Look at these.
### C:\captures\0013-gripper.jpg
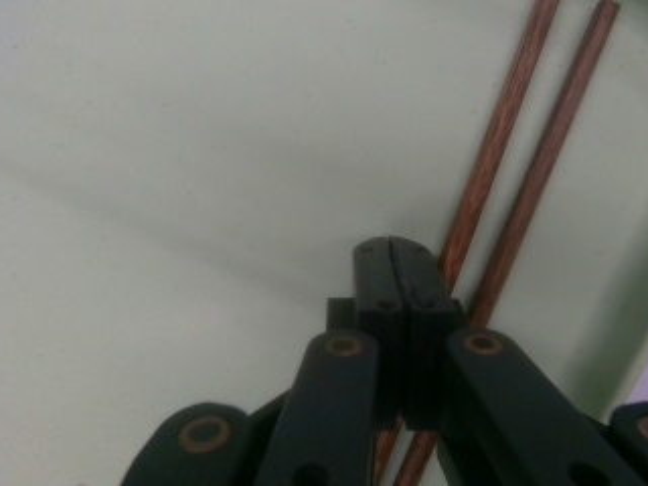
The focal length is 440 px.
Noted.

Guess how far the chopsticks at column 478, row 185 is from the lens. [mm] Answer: 97 mm
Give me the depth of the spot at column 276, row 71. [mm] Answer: 105 mm
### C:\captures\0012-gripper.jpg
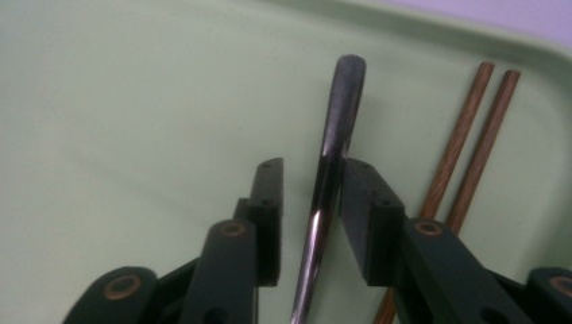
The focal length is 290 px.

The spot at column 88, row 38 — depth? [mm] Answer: 152 mm
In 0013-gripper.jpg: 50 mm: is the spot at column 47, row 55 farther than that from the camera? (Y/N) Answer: Y
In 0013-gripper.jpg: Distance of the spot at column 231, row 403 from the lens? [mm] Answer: 125 mm
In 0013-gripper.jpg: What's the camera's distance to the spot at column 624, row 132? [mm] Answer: 89 mm
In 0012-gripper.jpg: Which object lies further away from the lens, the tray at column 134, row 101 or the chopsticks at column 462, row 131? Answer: The tray
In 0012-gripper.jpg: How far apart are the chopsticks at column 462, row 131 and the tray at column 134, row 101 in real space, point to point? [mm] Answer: 143 mm
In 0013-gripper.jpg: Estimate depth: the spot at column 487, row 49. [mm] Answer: 93 mm
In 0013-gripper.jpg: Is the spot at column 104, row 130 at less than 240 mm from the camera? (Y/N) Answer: Y
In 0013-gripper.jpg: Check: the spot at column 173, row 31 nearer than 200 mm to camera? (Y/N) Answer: Y
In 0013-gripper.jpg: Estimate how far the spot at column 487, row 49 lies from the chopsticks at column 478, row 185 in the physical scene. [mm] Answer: 29 mm
